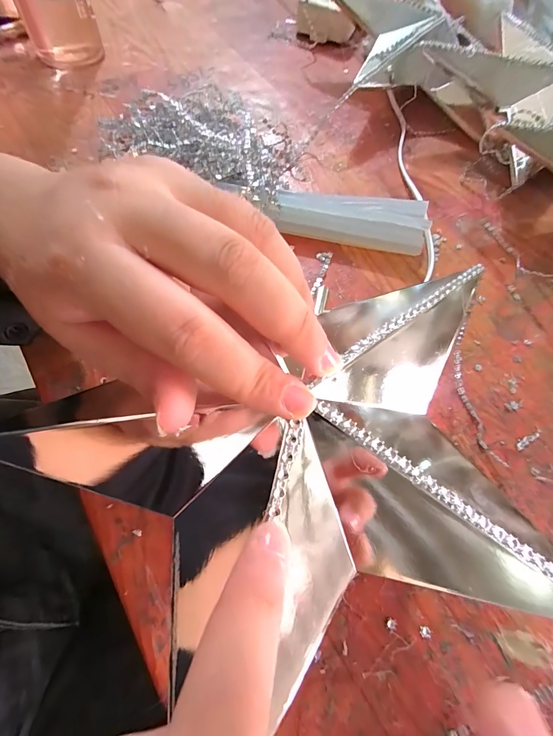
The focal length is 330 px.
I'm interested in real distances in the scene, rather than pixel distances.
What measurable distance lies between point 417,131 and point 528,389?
0.296 meters

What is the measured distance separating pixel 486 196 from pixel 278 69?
0.284 metres

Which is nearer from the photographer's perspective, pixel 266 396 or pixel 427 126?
pixel 266 396

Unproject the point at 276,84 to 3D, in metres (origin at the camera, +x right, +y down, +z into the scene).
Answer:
(0.000, -0.326, 0.383)

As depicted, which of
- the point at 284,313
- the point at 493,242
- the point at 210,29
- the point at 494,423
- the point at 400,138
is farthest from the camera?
the point at 210,29

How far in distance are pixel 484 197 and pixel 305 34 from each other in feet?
1.047

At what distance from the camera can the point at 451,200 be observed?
0.318 metres

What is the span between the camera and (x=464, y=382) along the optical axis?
236 millimetres

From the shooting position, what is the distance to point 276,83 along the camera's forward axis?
1.259 feet

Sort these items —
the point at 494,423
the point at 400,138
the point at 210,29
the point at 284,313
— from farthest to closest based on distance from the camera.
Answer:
the point at 210,29
the point at 400,138
the point at 494,423
the point at 284,313

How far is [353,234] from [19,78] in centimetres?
41.2

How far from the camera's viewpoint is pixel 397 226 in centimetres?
27.1

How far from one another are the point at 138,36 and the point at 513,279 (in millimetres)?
505

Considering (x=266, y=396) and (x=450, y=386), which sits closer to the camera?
(x=266, y=396)

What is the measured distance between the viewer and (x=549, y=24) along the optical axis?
45.6 cm

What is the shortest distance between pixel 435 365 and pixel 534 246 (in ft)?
0.780

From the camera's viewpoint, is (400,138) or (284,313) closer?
(284,313)

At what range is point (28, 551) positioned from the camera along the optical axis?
0.279 meters

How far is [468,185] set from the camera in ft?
1.073

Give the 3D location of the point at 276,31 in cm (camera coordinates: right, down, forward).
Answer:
(0.0, -43.1, 42.7)

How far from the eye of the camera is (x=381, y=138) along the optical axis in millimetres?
353

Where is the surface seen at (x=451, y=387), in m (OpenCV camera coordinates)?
(0.124, 0.014, 0.235)

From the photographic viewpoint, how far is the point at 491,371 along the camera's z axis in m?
0.243
